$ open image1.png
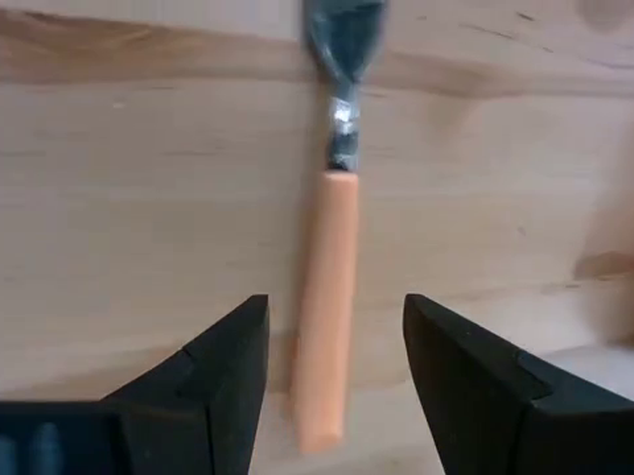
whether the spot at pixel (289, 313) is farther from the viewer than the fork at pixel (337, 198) yes
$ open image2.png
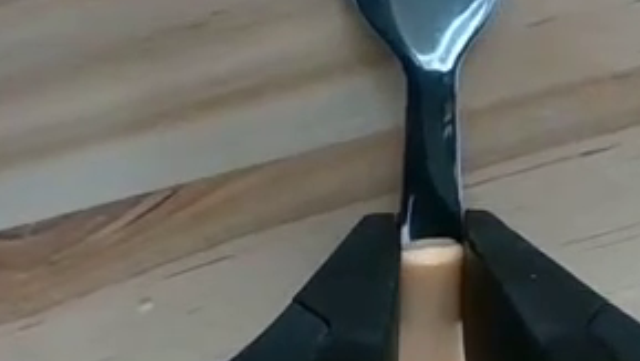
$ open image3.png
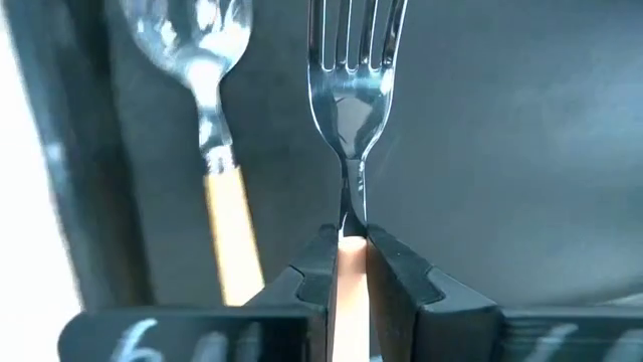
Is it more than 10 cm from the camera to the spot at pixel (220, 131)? yes
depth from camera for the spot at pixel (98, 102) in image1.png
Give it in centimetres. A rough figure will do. 10 cm
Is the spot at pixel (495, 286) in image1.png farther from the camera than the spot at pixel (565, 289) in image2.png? yes
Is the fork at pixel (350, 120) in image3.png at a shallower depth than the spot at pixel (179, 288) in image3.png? yes
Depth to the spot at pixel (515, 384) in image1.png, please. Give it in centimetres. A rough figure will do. 6 cm
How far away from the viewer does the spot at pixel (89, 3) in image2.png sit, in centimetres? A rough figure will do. 8 cm
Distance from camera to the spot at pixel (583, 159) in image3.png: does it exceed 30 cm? no
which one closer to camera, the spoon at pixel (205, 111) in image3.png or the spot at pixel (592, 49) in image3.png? the spoon at pixel (205, 111) in image3.png
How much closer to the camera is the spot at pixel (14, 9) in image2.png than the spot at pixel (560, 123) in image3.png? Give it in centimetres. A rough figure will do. 11 cm
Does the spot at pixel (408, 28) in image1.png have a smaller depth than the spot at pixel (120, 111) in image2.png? no
